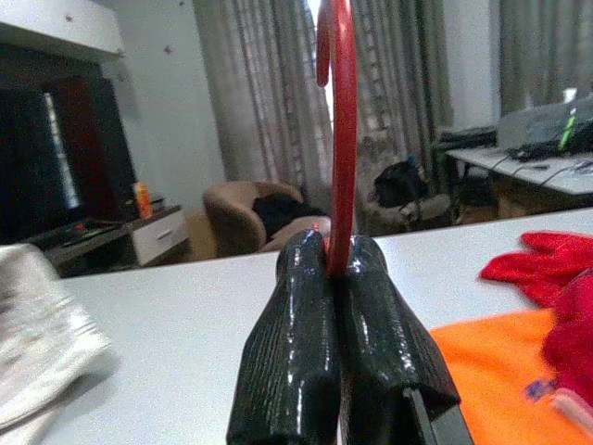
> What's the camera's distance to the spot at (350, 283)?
Roughly 75 mm from the viewpoint.
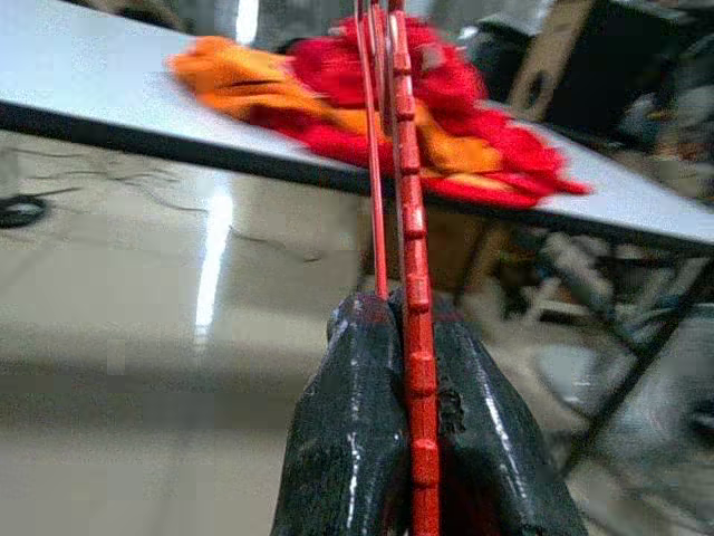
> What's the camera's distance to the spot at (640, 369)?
Roughly 804 mm from the viewpoint.
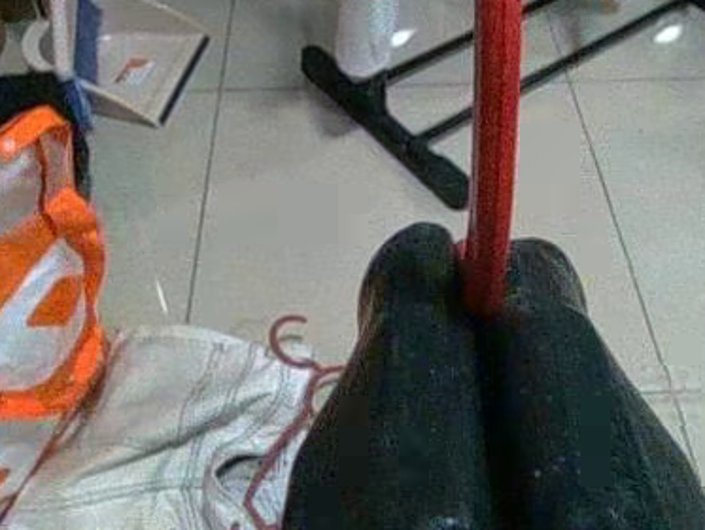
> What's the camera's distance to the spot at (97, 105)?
Roughly 1114 mm from the viewpoint.
